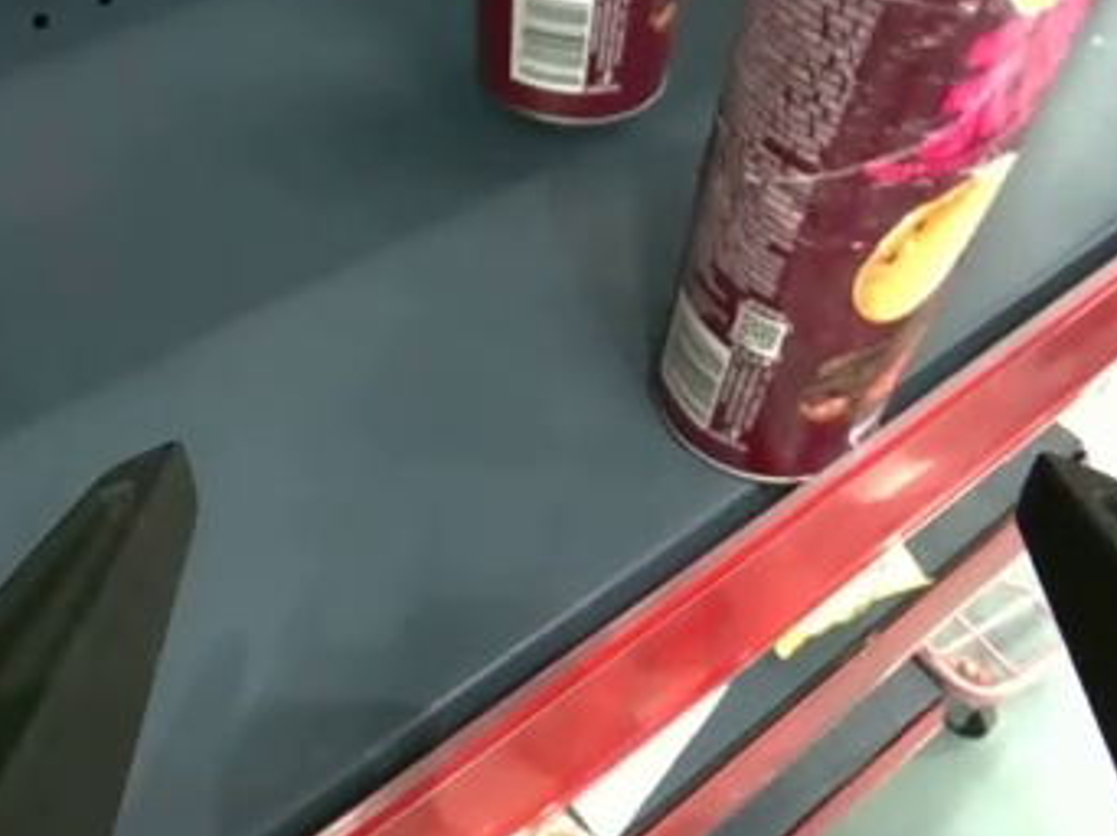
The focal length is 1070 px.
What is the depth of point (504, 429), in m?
0.305
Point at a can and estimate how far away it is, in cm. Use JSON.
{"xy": [909, 31], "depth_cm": 19.4}
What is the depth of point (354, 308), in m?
0.326
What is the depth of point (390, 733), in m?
0.254
